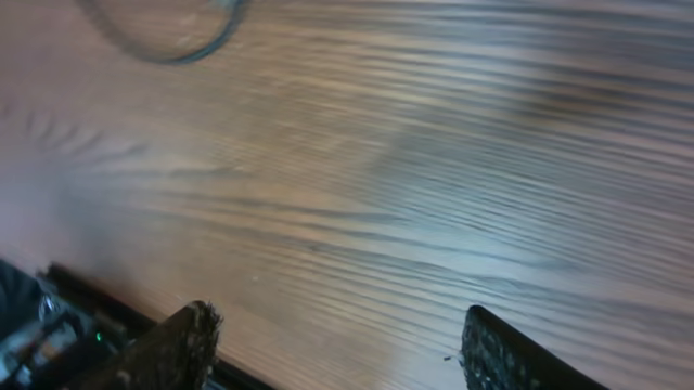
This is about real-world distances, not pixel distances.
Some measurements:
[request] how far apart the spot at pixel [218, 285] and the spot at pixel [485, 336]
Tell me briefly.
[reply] Estimated: 9.1 in.
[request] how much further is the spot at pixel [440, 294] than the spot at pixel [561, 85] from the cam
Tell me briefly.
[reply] Roughly 2.3 in.
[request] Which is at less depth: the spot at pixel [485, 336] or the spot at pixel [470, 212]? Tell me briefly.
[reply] Closer: the spot at pixel [485, 336]
